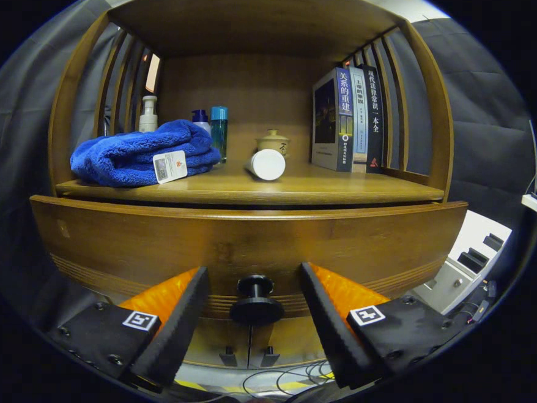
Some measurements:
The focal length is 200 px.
From this photo, how wide is the white cylinder at (264, 165)? A rough figure will do. 0.04 meters
How distant is the blue towel at (112, 158) from the white cylinder at (264, 165)? A rough figure will do. 0.17 meters
